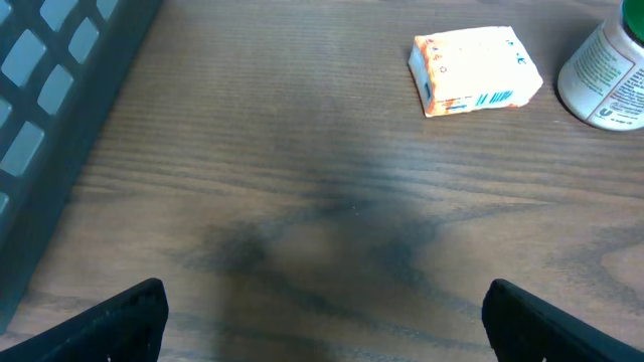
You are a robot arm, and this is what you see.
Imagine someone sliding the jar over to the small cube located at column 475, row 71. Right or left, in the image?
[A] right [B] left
B
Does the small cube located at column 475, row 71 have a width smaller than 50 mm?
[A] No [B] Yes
A
